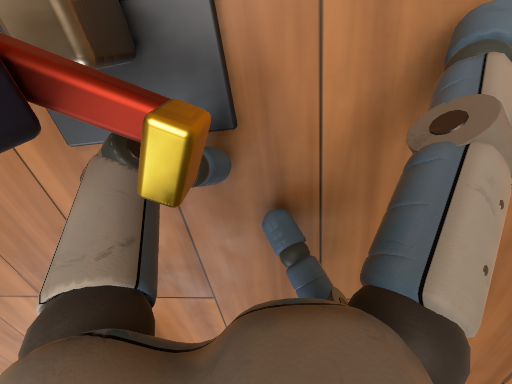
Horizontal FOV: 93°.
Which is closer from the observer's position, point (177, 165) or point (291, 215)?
point (177, 165)

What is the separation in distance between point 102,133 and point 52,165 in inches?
2.24

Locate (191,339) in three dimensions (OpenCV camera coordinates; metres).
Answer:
(-0.077, 0.177, 0.290)

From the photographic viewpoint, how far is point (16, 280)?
0.256 metres

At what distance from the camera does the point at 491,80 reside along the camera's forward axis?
0.215ft

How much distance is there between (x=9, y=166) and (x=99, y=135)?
0.087m

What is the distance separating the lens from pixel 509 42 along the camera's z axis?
7.6 cm

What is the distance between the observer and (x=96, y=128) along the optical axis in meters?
0.142

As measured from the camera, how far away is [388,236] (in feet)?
0.183

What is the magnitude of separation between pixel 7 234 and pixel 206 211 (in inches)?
7.46

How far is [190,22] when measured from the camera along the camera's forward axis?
4.27 inches

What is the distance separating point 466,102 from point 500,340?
28.8cm

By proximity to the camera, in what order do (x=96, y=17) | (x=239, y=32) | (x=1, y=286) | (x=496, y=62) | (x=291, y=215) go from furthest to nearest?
(x=1, y=286) > (x=291, y=215) > (x=239, y=32) > (x=96, y=17) > (x=496, y=62)

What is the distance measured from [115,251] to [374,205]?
15.1 centimetres

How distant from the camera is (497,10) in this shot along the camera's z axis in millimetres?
81

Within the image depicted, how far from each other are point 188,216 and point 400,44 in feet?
0.525

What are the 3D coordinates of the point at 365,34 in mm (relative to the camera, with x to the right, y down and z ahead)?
(49, -71, 109)

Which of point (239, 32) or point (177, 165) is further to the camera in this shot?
point (239, 32)

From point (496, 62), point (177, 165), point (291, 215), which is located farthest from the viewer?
point (291, 215)

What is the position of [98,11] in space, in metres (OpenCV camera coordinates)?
(-0.060, -0.069, 0.092)

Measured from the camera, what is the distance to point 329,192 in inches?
6.15

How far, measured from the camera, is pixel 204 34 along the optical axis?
0.111 metres

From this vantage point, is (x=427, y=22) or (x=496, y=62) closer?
(x=496, y=62)
